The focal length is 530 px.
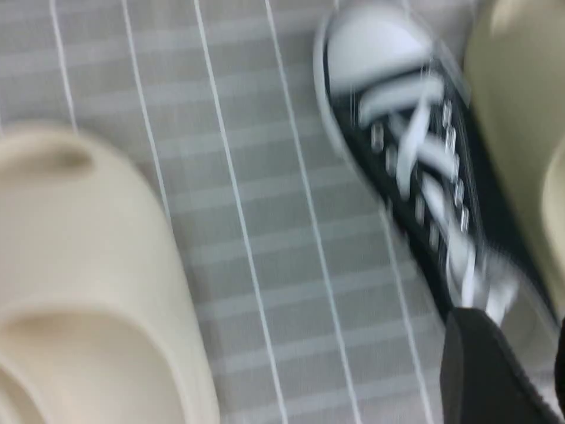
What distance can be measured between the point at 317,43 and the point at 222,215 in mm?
140

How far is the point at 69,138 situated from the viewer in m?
0.369

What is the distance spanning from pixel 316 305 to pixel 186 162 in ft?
0.439

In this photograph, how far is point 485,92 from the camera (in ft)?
1.139

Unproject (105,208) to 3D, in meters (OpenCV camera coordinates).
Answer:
(-0.107, -0.002, 0.331)

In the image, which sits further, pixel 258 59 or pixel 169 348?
pixel 258 59

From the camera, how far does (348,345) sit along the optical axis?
361 millimetres

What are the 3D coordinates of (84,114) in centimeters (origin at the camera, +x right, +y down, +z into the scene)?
(-13.5, -6.7, 37.8)

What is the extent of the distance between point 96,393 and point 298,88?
0.795 feet

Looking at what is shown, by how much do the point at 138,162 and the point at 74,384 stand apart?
0.148m

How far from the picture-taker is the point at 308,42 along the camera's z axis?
386 millimetres

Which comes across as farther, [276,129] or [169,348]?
[276,129]

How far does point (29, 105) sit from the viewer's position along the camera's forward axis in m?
0.379

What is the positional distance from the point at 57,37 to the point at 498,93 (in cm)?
30.3

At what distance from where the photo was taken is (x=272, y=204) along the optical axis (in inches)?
14.61

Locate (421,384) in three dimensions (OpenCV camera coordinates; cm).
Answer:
(9.5, 11.8, 35.8)

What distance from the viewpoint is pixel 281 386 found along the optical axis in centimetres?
35.9

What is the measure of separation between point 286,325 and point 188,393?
3.02 inches

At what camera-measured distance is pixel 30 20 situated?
0.387 metres

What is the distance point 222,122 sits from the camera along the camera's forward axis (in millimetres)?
378
